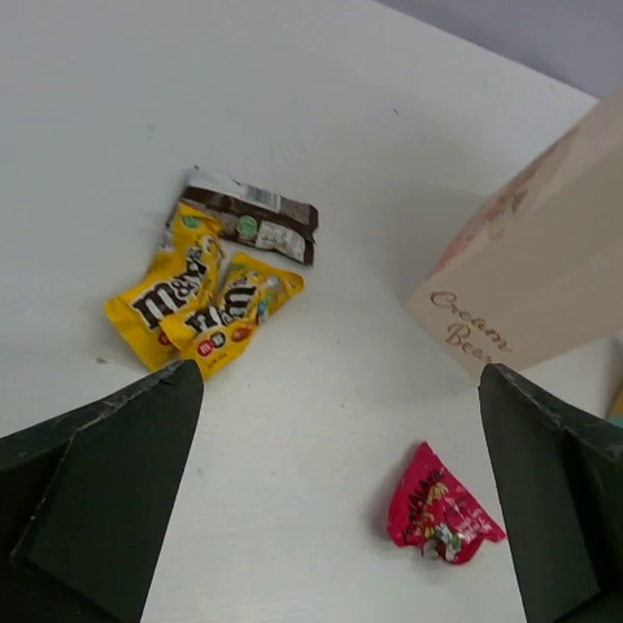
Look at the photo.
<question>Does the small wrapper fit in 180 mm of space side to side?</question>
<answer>yes</answer>
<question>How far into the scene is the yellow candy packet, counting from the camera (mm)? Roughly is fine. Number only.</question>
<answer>372</answer>
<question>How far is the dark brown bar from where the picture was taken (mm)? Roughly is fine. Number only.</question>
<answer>427</answer>
